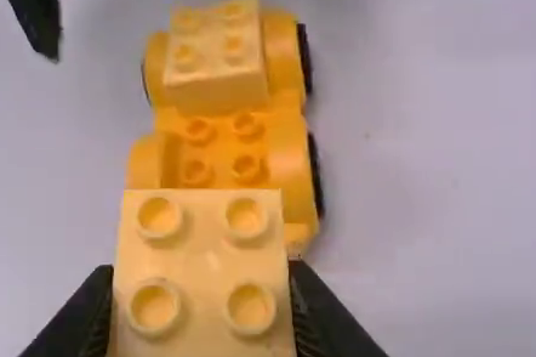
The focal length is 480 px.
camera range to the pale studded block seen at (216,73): 15.0 centimeters
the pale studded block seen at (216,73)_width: 3.3 centimeters
